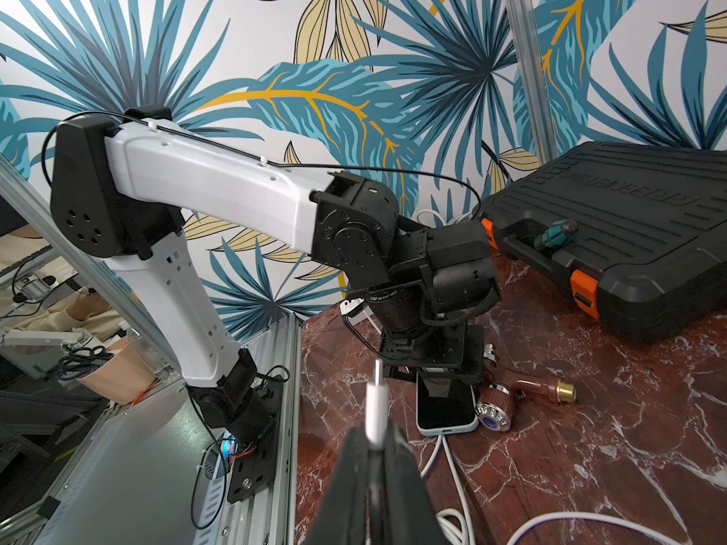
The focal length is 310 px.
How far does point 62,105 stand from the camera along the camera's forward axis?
564mm

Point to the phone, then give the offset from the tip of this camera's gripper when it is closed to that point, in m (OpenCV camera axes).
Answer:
[445, 405], offset (0.099, 0.106, 0.286)

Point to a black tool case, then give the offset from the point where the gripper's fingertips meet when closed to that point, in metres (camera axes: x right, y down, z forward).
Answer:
(653, 226), offset (0.342, -0.100, 0.256)

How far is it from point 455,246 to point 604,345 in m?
0.258

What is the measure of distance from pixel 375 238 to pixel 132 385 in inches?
34.77

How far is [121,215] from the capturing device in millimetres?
288

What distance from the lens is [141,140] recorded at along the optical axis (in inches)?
10.07

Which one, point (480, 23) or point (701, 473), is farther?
point (480, 23)

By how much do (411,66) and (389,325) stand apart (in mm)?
550

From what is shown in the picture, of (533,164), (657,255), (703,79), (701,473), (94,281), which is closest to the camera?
(701,473)

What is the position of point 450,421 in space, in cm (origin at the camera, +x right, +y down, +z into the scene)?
(10.5, 16.5, 36.3)

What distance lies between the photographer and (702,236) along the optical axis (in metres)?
0.310

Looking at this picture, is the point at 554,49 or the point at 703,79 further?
the point at 554,49

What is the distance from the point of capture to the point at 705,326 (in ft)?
1.044

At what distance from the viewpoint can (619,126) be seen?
0.533 meters

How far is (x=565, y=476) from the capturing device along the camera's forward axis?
0.927ft

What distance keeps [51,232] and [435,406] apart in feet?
2.553

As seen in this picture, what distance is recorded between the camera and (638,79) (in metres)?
0.469

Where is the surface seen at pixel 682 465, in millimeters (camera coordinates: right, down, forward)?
(268, 151, 249)
